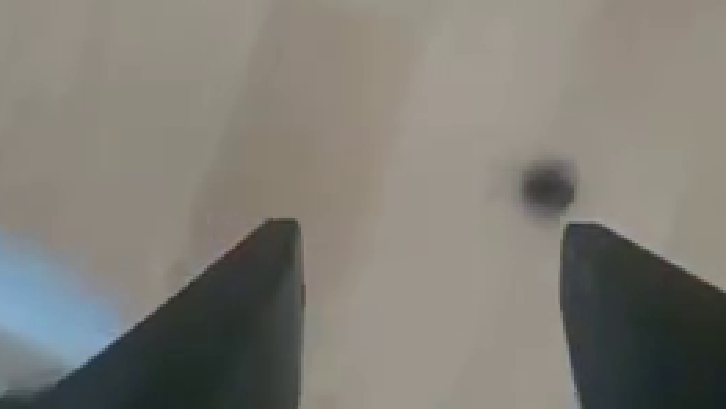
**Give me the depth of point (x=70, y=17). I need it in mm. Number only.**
255

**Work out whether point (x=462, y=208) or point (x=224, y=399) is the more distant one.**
point (x=462, y=208)

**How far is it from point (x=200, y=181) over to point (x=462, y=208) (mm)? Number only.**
79

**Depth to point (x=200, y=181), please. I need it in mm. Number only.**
263

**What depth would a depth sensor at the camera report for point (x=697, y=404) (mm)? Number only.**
76

